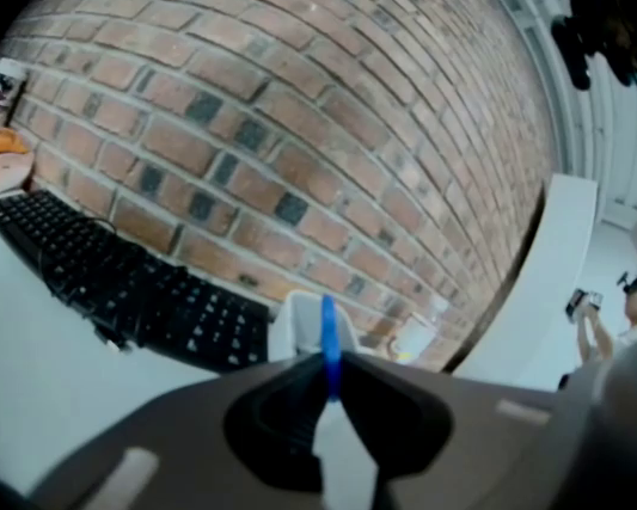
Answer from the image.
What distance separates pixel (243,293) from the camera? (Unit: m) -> The camera is 0.273 m from pixel (243,293).
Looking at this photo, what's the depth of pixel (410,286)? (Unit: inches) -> About 15.1 in.
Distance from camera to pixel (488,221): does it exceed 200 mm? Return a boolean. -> True
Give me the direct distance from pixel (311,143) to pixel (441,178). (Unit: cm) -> It's about 27.9 cm.
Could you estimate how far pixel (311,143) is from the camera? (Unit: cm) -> Estimated at 23.4 cm.
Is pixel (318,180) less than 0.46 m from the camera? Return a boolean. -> True
